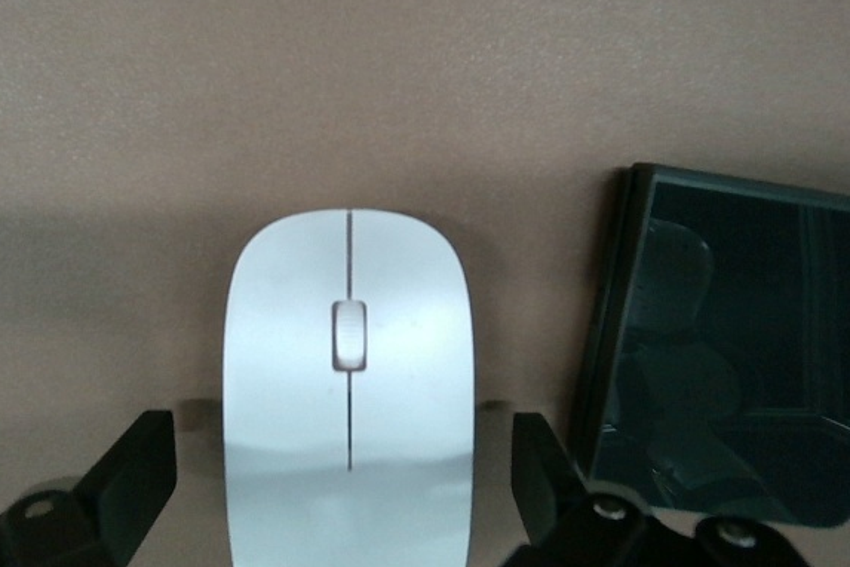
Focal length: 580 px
If the end effector should aim straight at the mouse located at (347, 401), what in-plane move is needed?
=> Right: 0.3 centimeters, up: 2.8 centimeters
For this image, determine the depth of the mouse located at (347, 401).
=> ~12.5 centimeters
